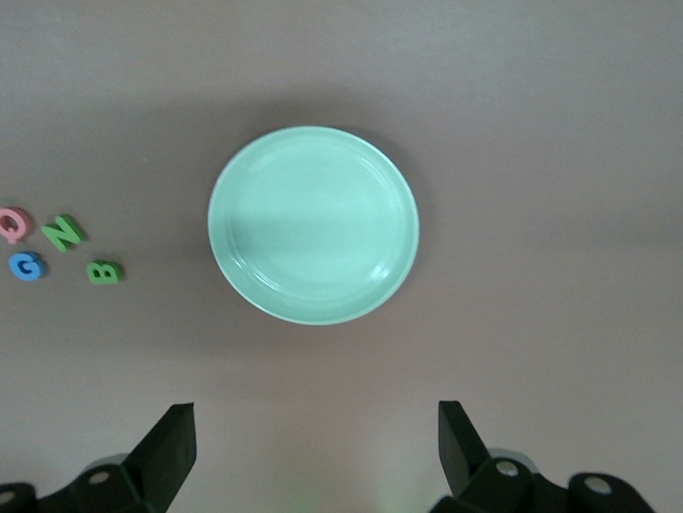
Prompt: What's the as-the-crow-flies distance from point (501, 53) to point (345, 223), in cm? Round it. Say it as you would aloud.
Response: Twenty centimetres

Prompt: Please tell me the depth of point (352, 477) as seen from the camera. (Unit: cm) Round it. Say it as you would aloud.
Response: Fifty-six centimetres

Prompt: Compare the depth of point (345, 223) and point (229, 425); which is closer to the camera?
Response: Point (345, 223)

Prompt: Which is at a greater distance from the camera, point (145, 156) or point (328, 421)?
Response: Point (328, 421)

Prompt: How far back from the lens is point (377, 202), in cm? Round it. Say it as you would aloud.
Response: Forty centimetres

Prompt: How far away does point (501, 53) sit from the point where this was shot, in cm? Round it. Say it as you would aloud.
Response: Thirty-five centimetres

